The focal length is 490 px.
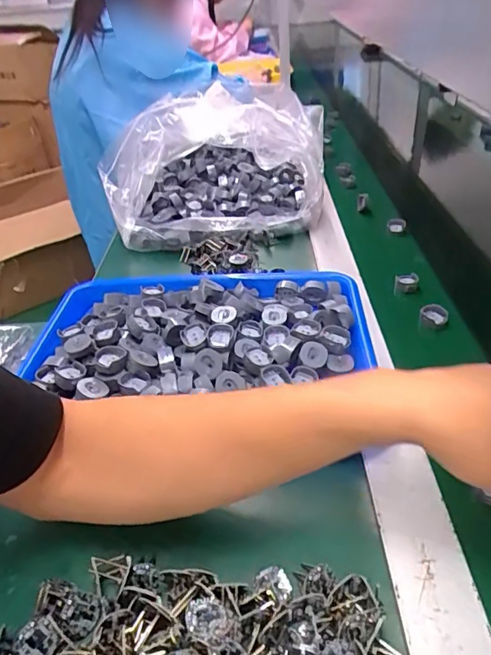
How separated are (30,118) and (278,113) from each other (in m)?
1.83

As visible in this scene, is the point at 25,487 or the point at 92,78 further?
the point at 92,78

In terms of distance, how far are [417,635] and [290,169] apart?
2.008ft

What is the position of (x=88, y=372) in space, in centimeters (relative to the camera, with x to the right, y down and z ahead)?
(-14.3, 4.1, 44.7)

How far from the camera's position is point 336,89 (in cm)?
262.5

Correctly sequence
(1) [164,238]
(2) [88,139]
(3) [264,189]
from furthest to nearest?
(2) [88,139] → (3) [264,189] → (1) [164,238]

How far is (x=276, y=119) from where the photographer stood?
763mm

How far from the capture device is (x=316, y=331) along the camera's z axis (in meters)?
0.48

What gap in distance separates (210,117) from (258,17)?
1810mm

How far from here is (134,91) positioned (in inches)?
39.85

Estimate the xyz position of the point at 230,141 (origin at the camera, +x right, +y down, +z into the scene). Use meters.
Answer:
(-0.023, -0.297, 0.779)

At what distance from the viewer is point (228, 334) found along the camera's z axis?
470 mm

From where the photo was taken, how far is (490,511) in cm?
35.7

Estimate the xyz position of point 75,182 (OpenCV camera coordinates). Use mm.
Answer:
(-427, -363, 1231)

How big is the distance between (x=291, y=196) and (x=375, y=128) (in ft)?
5.50

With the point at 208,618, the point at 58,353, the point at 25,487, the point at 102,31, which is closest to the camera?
the point at 208,618

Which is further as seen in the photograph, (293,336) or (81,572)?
(293,336)

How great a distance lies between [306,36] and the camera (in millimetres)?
2420

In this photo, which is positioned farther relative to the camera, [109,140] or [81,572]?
[109,140]

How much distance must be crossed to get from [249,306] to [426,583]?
0.30 m

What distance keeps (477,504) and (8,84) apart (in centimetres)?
240.9

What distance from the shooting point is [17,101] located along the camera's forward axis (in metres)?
2.13

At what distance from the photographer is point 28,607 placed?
30.8cm
